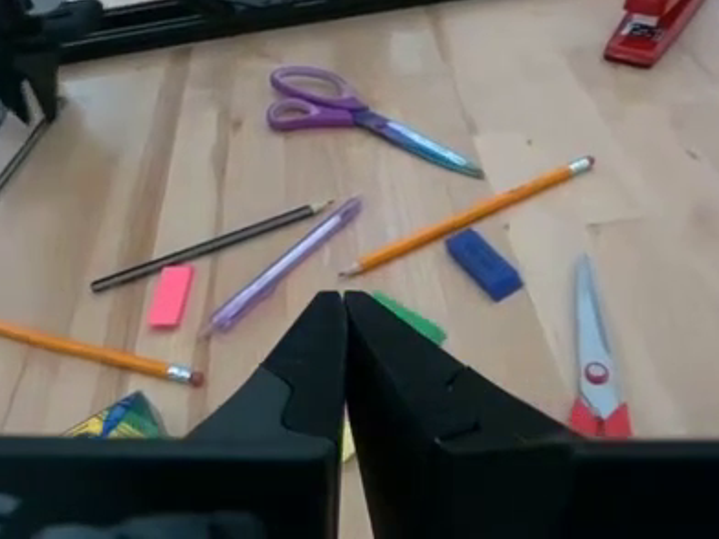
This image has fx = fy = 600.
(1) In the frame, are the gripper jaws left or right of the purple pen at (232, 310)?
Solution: right
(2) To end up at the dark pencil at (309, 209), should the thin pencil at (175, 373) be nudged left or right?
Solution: right
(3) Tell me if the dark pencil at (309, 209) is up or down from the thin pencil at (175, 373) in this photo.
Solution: up
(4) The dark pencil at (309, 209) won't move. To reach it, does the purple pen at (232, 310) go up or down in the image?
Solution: up
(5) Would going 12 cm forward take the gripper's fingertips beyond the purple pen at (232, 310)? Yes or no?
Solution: no
